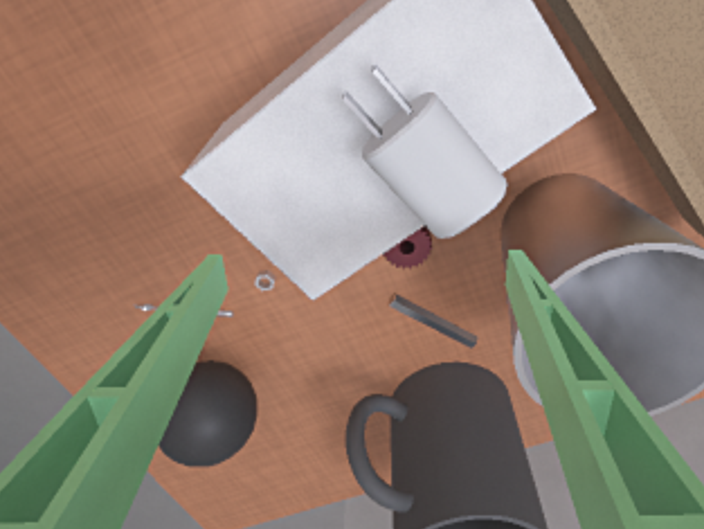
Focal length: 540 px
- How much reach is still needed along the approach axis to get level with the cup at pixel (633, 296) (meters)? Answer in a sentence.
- In the pointing direction, the distance still to close between the jaws and the cup at pixel (633, 296) is 0.075 m.
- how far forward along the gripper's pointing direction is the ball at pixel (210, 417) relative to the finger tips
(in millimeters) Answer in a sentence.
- Along the tool axis, the ball at pixel (210, 417) sits beyond the tool tip by 60 mm.
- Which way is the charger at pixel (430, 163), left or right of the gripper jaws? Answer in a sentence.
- In this image, the charger at pixel (430, 163) sits on the gripper's right.
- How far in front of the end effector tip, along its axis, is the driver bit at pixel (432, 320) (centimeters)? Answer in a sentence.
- The fingertips would draw level with the driver bit at pixel (432, 320) after a forward move of 10.3 cm.
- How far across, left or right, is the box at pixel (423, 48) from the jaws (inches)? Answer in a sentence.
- With respect to the gripper tips, the lateral displacement of the box at pixel (423, 48) is 0.7 in to the right.
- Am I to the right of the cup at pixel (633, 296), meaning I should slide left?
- No.
